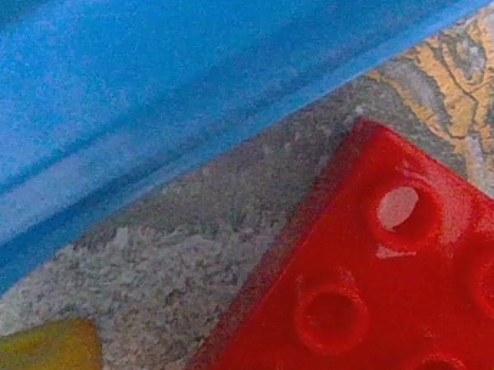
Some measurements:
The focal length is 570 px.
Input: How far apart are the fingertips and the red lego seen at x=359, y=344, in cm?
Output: 2.3 cm
